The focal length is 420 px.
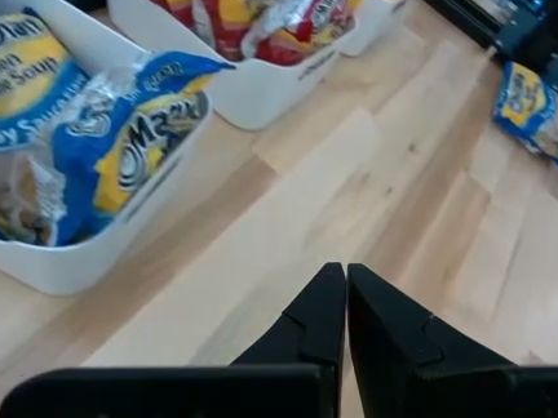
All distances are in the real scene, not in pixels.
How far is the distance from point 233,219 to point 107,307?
0.111m

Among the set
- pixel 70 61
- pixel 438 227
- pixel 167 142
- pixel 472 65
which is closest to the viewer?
pixel 167 142

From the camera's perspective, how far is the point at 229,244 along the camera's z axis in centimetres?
32.1

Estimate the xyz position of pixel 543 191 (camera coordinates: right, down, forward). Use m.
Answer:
(0.343, -0.023, 0.520)

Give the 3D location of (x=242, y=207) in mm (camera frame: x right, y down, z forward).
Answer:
(-29, -1, 344)

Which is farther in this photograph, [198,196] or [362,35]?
[362,35]

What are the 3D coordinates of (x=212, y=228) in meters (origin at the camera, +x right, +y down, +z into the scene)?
(-0.050, 0.015, 0.323)

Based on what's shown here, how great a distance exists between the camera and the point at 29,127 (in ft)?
0.798

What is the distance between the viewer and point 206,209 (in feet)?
1.083

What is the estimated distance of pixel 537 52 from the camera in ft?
1.988

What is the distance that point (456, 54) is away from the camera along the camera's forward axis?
2.090 ft

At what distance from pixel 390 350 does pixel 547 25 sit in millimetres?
689

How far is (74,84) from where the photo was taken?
27.0 centimetres

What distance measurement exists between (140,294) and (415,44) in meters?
0.531

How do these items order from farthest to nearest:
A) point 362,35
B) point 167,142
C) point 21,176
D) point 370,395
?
point 362,35
point 21,176
point 167,142
point 370,395

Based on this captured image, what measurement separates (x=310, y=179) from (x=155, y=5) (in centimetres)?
19.1

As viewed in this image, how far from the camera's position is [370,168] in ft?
1.389

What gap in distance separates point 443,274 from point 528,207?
0.198 metres

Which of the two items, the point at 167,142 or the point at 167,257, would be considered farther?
the point at 167,257

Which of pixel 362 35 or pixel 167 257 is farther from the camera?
pixel 362 35

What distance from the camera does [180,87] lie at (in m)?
0.223

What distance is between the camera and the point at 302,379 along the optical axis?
34 millimetres

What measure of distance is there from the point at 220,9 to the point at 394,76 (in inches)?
11.47
